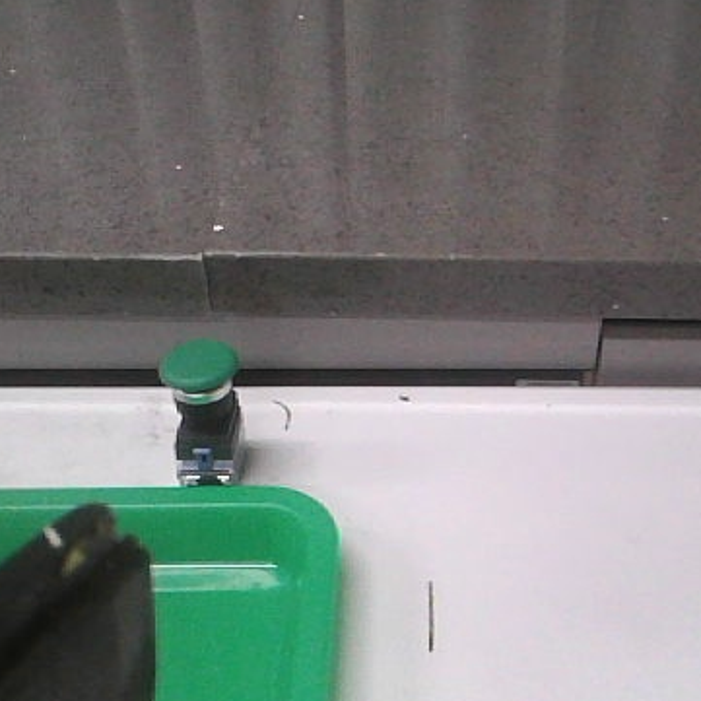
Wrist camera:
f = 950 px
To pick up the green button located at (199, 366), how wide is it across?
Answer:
My estimate is 3.7 centimeters.
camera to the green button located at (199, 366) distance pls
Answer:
Approximately 46.9 centimeters.
